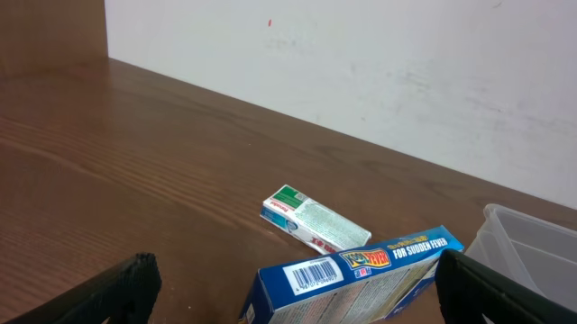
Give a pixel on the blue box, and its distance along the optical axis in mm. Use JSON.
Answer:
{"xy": [361, 283], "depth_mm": 183}

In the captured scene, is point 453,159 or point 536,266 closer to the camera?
point 536,266

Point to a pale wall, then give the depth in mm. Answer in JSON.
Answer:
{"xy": [361, 62], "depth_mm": 548}

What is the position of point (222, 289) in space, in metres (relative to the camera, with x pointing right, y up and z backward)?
(-0.062, -0.114, -0.262)

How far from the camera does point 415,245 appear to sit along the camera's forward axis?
214 millimetres

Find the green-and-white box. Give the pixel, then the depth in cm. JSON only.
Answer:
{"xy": [315, 220], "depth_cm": 32.7}

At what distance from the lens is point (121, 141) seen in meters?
0.407

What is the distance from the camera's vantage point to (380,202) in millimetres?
443

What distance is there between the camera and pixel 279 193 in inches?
14.00

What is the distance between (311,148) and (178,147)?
22.7 cm

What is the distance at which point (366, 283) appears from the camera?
0.187 meters

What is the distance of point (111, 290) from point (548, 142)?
703mm

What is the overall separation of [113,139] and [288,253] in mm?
290

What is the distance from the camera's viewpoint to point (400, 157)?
1.945ft

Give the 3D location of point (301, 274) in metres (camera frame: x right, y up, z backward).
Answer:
(0.006, -0.063, -0.166)

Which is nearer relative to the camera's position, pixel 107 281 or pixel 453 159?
pixel 107 281

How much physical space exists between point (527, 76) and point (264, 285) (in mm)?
584

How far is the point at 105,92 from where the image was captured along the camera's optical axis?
51.8 centimetres

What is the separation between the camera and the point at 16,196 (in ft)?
0.947

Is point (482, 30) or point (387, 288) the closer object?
point (387, 288)
